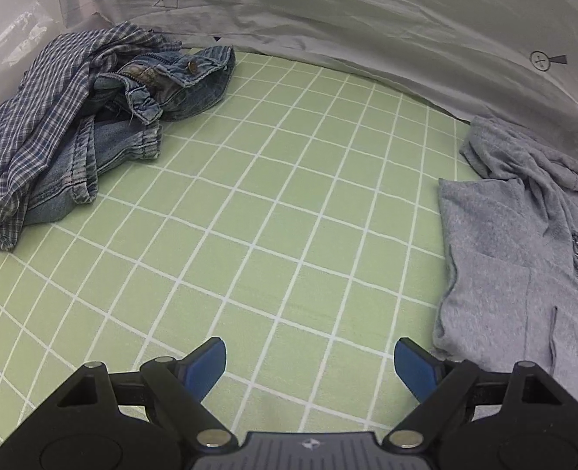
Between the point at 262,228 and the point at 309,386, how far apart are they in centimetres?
12.3

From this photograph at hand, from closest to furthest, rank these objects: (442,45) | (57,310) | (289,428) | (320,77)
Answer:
1. (289,428)
2. (57,310)
3. (442,45)
4. (320,77)

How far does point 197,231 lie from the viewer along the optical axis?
24.8cm

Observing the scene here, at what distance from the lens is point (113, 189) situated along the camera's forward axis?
0.274m

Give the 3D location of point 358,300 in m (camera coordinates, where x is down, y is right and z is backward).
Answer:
(0.046, 0.049, -0.221)

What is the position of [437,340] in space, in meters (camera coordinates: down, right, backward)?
(0.065, 0.094, -0.182)

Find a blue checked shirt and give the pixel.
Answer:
(27,132)

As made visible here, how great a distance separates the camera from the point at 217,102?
13.94 inches

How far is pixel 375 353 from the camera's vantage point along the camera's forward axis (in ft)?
0.652

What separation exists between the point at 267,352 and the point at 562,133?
0.462 m

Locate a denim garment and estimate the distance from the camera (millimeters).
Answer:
(171,80), 284 millimeters

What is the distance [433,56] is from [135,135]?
0.358m

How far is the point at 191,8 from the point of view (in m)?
0.420

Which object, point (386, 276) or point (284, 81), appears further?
point (284, 81)

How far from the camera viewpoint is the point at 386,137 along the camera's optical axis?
1.082 ft

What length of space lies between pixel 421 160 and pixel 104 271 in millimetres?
313

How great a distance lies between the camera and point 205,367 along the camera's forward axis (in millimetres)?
107

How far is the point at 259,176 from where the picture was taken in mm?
285

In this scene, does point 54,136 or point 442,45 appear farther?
point 442,45
